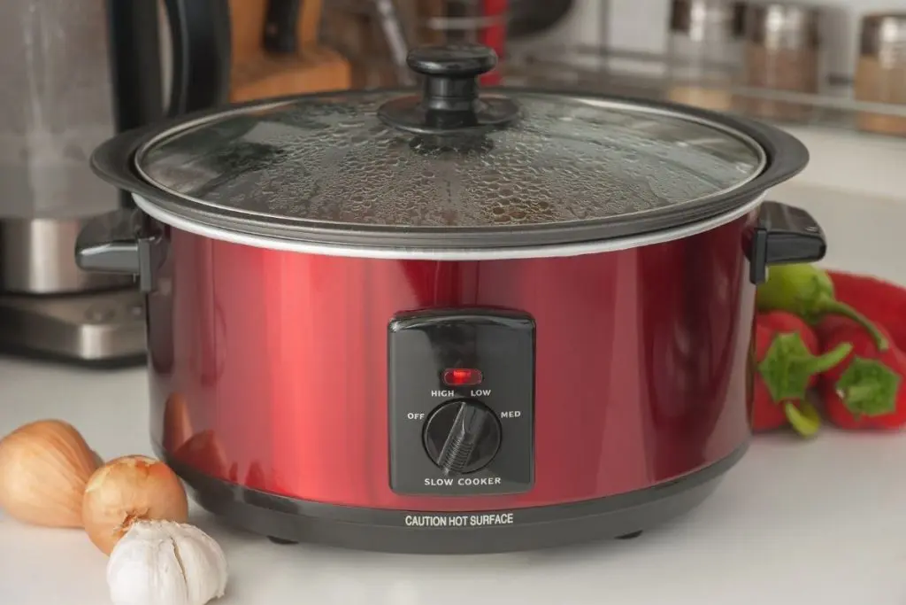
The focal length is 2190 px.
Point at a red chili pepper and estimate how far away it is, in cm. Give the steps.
Pixel: (788, 372)
Opposite edges: (785, 425), (791, 313)
Size in the image = √((791 - 785)² + (425 - 313)²) = 112 px
Physical size ≈ 6.9 cm
Distance from the camera = focal length × physical size / size in the image = 2190 × 6.9 / 112 = 134.9 cm
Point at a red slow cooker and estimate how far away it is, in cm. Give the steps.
Pixel: (451, 307)
Opposite edges: (81, 264), (821, 253)
Size in the image = √((821 - 81)² + (264 - 253)²) = 740 px
Physical size ≈ 38.9 cm
Distance from the camera = focal length × physical size / size in the image = 2190 × 38.9 / 740 = 115.1 cm
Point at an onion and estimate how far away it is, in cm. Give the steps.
Pixel: (130, 498)
Opposite edges: (81, 518), (179, 479)
Size in the image = √((179 - 81)² + (518 - 479)²) = 105 px
Physical size ≈ 5.6 cm
Distance from the camera = focal length × physical size / size in the image = 2190 × 5.6 / 105 = 116.8 cm
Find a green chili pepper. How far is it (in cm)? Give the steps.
Pixel: (809, 298)
Opposite edges: (767, 278), (889, 344)
Size in the image = √((889 - 767)² + (344 - 278)²) = 139 px
Physical size ≈ 8.8 cm
Distance from the camera = focal length × physical size / size in the image = 2190 × 8.8 / 139 = 138.6 cm
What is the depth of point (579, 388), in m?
1.137
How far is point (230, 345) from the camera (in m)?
1.159
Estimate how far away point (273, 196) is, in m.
1.158
